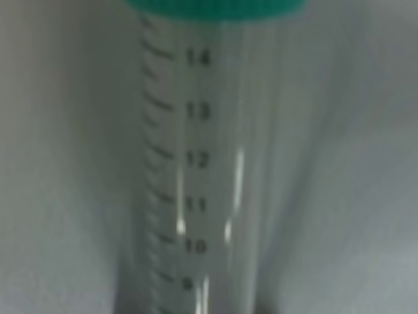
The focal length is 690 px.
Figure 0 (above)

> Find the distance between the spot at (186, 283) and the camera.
Roughly 10.2 cm.
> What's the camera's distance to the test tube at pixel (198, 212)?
Roughly 9.8 cm.
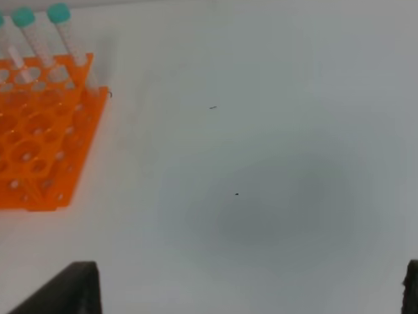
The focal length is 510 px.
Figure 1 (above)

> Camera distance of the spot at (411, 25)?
Roughly 59.0 cm.
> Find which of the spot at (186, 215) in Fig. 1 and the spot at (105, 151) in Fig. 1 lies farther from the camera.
The spot at (105, 151) in Fig. 1.
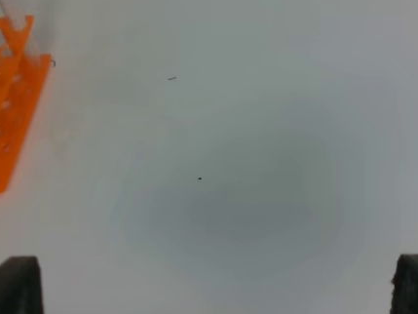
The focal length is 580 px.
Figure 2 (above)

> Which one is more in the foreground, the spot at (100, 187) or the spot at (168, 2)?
The spot at (100, 187).
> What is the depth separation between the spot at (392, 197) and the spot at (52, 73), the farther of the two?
Roughly 13.9 cm.
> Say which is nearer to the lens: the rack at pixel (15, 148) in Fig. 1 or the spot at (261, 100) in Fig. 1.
The rack at pixel (15, 148) in Fig. 1.
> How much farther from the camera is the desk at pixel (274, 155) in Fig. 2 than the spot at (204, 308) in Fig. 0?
37.2 cm.
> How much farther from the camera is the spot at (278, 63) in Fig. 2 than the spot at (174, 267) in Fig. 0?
44.3 cm.
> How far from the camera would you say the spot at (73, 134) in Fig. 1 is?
Roughly 52.2 cm.
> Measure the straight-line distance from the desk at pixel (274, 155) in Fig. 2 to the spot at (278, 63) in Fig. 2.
Roughly 11.1 cm.
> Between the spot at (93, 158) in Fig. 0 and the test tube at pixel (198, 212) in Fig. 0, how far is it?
Roughly 1.7 cm.
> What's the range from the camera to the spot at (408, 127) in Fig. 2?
Roughly 47.7 cm.
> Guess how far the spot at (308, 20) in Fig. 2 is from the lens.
Roughly 58.0 cm.
